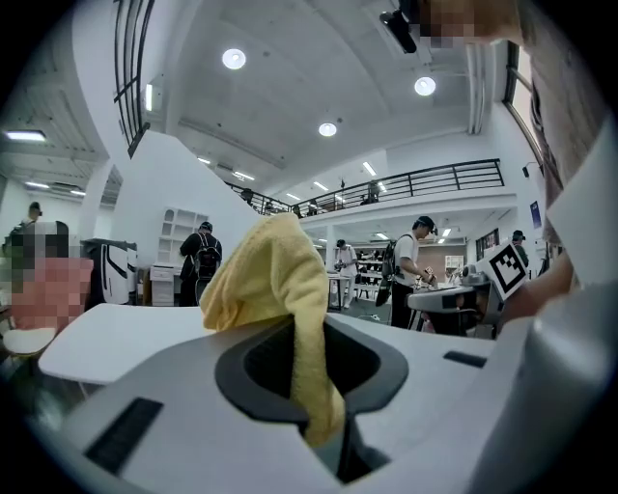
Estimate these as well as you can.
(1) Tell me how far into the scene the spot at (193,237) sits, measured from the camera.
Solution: About 1781 millimeters.
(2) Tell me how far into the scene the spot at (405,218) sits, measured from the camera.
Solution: About 3741 millimeters.
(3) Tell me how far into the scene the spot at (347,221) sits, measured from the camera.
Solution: About 4756 millimeters.
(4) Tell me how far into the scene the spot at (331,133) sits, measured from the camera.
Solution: About 3853 millimeters.
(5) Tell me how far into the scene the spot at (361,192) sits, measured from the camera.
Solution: About 5047 millimeters.
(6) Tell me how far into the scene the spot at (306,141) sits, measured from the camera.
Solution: About 5450 millimeters.
